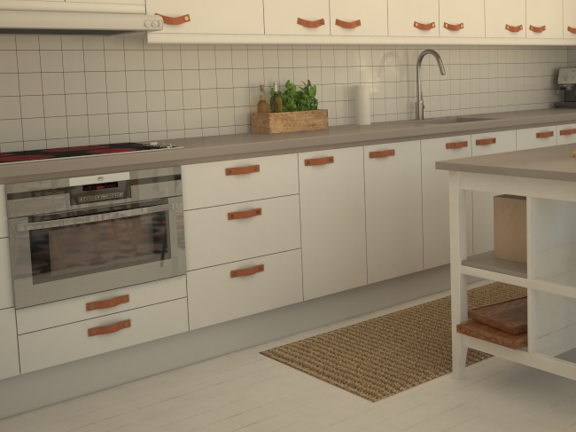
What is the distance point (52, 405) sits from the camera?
310 centimetres

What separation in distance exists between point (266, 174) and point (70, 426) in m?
1.29

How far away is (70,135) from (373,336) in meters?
1.63

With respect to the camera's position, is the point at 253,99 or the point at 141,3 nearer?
the point at 141,3

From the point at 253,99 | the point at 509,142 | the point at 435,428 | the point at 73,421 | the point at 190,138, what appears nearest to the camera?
the point at 435,428

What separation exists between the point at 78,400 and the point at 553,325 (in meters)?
1.82

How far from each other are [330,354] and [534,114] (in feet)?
7.37

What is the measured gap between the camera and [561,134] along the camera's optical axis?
15.7 feet

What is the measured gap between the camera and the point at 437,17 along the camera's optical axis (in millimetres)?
4338

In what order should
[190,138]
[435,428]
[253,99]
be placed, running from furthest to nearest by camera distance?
[253,99]
[190,138]
[435,428]

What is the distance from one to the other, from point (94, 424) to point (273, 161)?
1.30 metres

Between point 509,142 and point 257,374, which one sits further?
point 509,142

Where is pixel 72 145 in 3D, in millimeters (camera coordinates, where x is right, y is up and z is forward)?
(-952, 316, 3539)

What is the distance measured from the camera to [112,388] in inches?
128

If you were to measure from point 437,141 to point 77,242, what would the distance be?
1.99 m

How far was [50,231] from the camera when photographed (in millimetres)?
2944

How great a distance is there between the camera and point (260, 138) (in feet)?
11.8

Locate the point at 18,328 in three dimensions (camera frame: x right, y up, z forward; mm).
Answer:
(-964, -400, 2931)

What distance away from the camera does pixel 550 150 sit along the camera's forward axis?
10.6 ft

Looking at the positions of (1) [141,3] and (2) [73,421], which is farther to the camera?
(1) [141,3]

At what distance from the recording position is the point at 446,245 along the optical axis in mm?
4251

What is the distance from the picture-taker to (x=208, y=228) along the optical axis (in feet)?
11.0

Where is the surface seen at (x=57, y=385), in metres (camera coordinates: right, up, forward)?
(-0.87, -0.64, 3.10)
